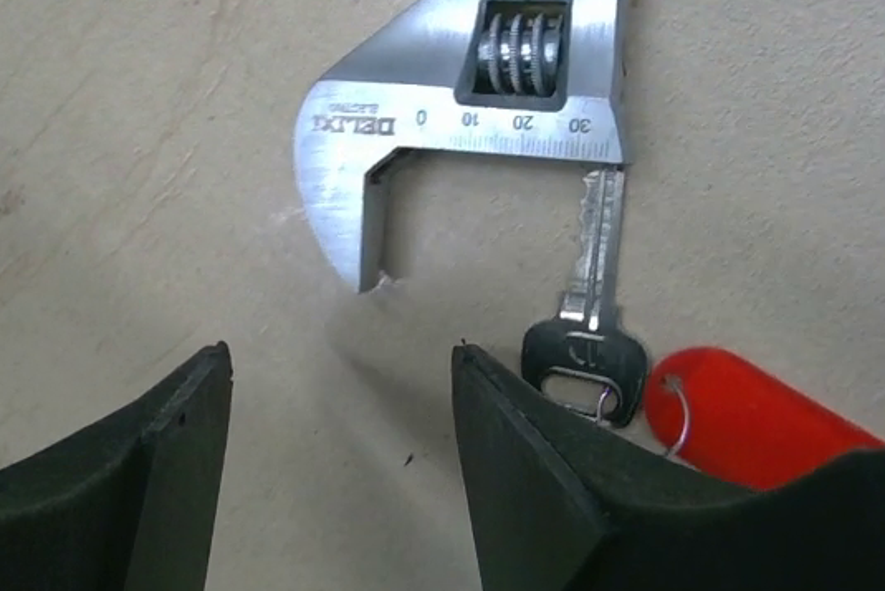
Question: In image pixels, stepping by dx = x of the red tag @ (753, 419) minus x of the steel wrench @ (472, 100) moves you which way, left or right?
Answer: right

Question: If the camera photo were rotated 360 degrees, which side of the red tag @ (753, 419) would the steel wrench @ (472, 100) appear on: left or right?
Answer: left

